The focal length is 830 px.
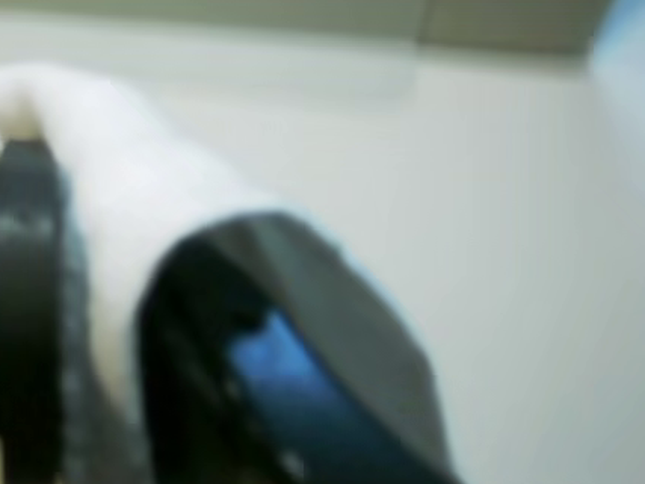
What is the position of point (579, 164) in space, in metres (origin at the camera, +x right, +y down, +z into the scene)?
(0.146, -0.047, 0.551)

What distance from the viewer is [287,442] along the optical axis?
69mm

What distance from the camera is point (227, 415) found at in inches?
2.94

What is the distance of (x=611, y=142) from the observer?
1.860 feet

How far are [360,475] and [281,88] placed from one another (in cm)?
50.8

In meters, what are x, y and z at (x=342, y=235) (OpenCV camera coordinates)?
(0.008, -0.004, 0.487)

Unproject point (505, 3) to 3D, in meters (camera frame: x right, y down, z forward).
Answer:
(0.110, -0.153, 0.580)

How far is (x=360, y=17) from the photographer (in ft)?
1.922

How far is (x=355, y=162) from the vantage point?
0.525m

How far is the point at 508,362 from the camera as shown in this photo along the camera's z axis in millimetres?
451

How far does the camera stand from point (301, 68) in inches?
22.66

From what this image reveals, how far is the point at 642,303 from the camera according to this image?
1.601 ft

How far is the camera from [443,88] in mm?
579
